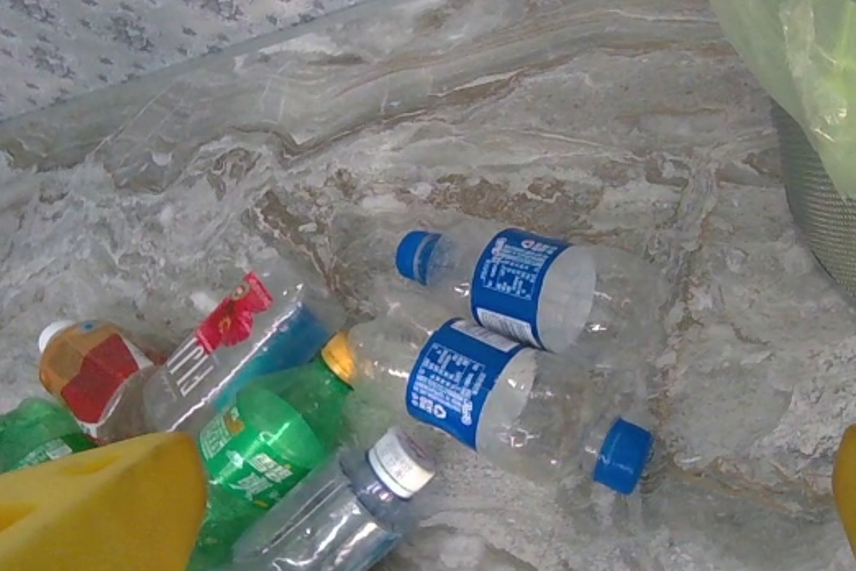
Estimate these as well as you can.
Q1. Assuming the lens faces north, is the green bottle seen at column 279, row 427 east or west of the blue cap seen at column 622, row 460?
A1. West

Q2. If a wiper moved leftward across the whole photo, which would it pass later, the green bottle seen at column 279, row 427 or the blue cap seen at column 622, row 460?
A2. The green bottle

